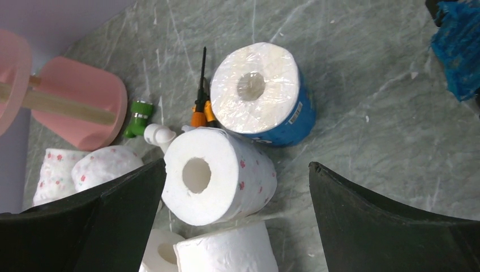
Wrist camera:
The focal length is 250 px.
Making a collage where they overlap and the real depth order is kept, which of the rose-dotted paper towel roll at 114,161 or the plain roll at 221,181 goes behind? the rose-dotted paper towel roll
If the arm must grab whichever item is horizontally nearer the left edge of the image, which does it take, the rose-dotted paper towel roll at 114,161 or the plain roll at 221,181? the rose-dotted paper towel roll
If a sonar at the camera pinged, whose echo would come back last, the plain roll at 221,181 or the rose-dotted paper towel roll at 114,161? the rose-dotted paper towel roll
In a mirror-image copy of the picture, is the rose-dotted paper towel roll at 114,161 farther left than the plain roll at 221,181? no
